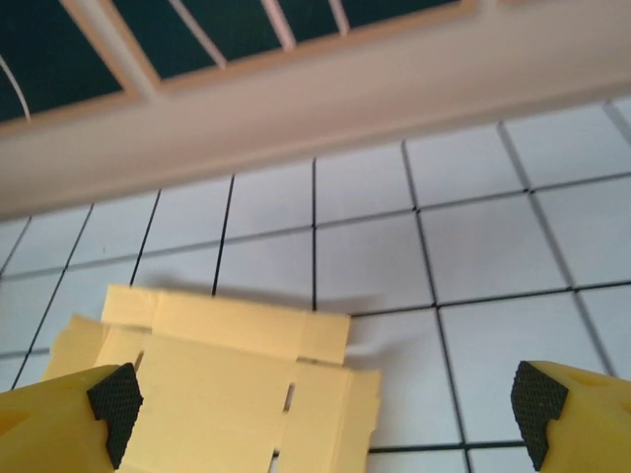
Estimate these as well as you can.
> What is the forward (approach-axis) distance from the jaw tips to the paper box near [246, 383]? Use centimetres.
15.7 centimetres
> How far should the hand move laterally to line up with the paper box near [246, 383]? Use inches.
2.2 inches to the left
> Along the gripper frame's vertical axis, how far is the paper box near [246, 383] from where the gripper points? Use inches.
6.6 inches down
